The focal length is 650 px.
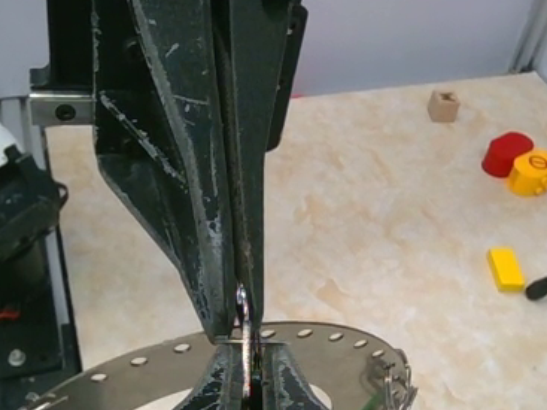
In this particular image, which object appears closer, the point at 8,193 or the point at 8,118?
the point at 8,193

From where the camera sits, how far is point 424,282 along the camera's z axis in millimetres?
651

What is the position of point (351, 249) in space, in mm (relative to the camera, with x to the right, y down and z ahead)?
(82, 48, 677)

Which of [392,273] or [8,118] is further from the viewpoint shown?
[8,118]

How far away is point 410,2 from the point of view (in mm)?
902

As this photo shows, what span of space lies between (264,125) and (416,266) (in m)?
0.545

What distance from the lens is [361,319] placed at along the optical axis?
610 mm

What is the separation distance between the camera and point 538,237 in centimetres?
71.7

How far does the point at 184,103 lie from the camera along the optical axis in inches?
5.74

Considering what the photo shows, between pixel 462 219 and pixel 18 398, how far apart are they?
49.4 centimetres

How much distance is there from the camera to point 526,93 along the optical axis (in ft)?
3.076

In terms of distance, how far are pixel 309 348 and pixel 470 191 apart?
630 millimetres

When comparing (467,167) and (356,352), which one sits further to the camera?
(467,167)

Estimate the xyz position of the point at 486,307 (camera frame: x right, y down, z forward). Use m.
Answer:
(0.213, 0.103, 0.635)

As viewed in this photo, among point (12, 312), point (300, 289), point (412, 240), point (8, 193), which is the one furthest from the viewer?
point (412, 240)

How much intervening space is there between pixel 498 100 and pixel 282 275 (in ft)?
1.509

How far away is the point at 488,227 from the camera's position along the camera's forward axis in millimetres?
720

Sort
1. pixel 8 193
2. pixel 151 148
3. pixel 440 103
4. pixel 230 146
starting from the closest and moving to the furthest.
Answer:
1. pixel 230 146
2. pixel 151 148
3. pixel 8 193
4. pixel 440 103

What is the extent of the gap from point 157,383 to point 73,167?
607 millimetres

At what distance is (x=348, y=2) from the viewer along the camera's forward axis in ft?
2.857

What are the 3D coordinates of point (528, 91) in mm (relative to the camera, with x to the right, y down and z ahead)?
(365, -160, 938)

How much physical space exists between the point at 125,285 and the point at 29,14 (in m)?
0.352

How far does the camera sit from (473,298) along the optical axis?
0.642 metres
